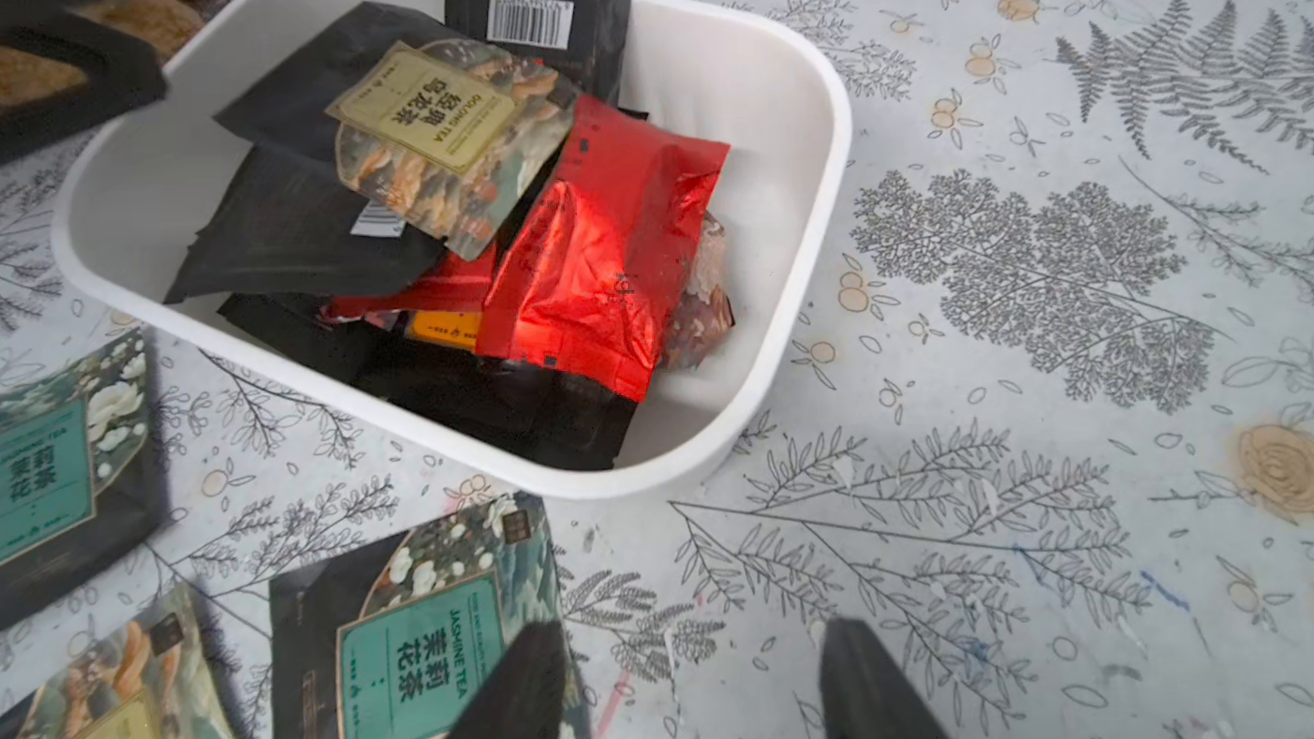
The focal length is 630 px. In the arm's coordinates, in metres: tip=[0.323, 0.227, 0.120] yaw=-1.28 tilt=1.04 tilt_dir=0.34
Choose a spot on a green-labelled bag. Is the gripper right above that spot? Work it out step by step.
Green-labelled bag: at (416, 658)
Where the gripper would land: (726, 691)
Error right in the picture: about -0.091 m
Error up in the picture: about 0.006 m
Picture right, in the arm's axes = (cos(yaw), sin(yaw)) = (cos(-1.28), sin(-1.28)) = (0.287, -0.958)
Picture up, in the arm's axes = (-sin(yaw), cos(yaw)) = (0.958, 0.287)
Move = error right * picture right + error up * picture up = -0.091 * (0.287, -0.958) + 0.006 * (0.958, 0.287) = (-0.020, 0.089) m
New position = tip + move = (0.323, 0.227) + (-0.020, 0.089) = (0.303, 0.316) m
Distance to move = sqrt((-0.020)^2 + 0.089^2) = 0.091 m
Lined up (within 0.02 m)? 0.091 >= 0.02, so no
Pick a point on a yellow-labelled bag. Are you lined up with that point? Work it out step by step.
Yellow-labelled bag: at (434, 121)
Where the gripper would land: (726, 691)
Error right in the picture: about -0.087 m
Error up in the picture: about 0.143 m
Picture right, in the arm's axes = (cos(yaw), sin(yaw)) = (cos(-1.28), sin(-1.28)) = (0.287, -0.958)
Picture up, in the arm's axes = (-sin(yaw), cos(yaw)) = (0.958, 0.287)
Move = error right * picture right + error up * picture up = -0.087 * (0.287, -0.958) + 0.143 * (0.958, 0.287) = (0.112, 0.124) m
New position = tip + move = (0.323, 0.227) + (0.112, 0.124) = (0.435, 0.351) m
Distance to move = sqrt(0.112^2 + 0.124^2) = 0.167 m
Lined up (within 0.02 m)? 0.167 >= 0.02, so no
